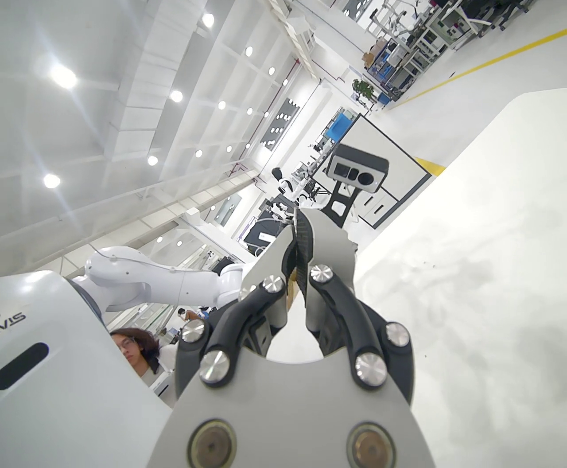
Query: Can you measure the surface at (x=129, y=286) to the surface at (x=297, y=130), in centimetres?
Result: About 634.4 centimetres
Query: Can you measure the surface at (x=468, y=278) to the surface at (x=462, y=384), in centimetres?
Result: About 13.3 centimetres
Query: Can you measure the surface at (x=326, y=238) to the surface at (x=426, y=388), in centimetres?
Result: About 26.6 centimetres
